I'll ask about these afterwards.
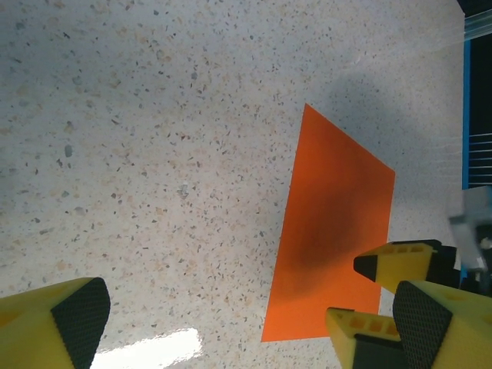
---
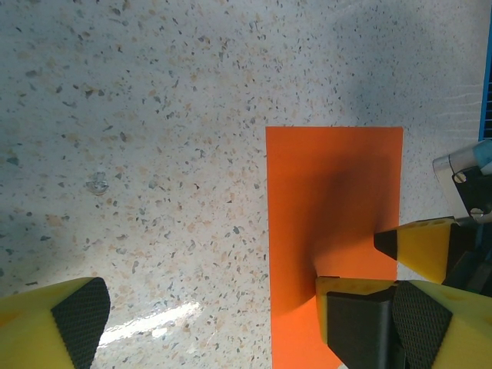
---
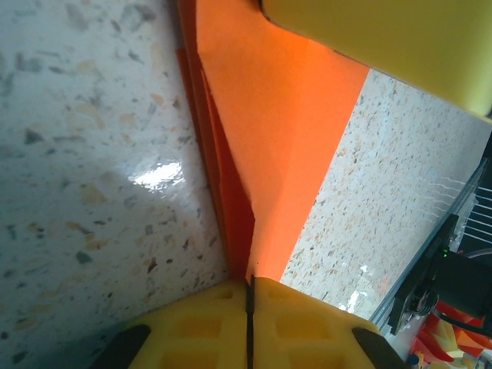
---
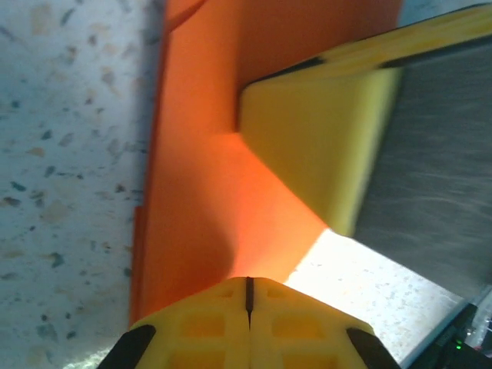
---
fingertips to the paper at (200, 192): 0.037 m
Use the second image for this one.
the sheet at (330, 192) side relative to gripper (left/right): right
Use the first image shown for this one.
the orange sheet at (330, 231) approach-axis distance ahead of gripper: 0.167 m
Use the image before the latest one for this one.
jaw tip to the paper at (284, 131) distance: 0.051 m
